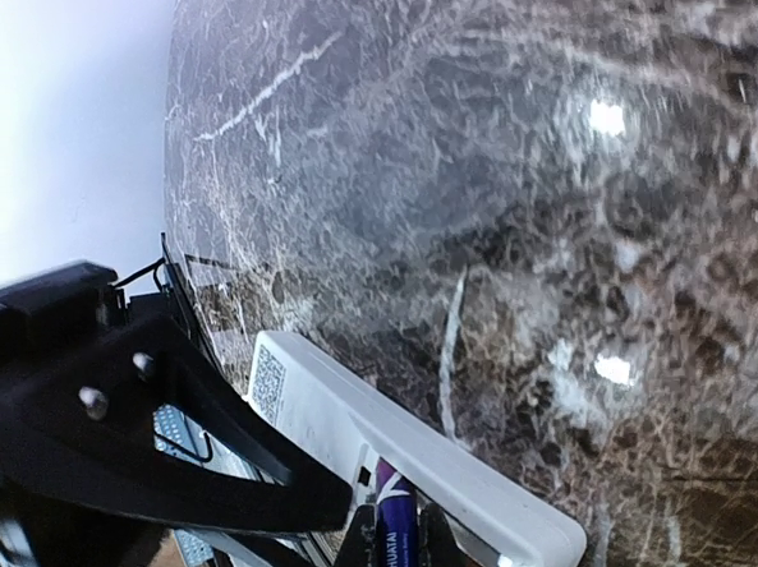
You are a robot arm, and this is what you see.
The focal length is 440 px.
The distance between the lens and the purple battery @ <399, 557> is 8 centimetres.
